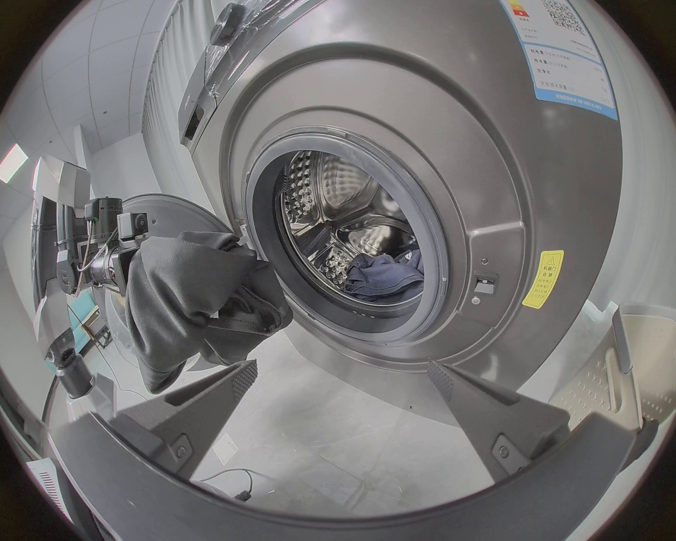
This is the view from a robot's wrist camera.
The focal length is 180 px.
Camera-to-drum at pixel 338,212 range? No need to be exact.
56 centimetres

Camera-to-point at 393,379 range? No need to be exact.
34 centimetres

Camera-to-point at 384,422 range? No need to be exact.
40 centimetres

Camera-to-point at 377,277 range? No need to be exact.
42 centimetres

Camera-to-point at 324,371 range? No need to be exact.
59 centimetres

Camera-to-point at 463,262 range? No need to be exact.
14 centimetres

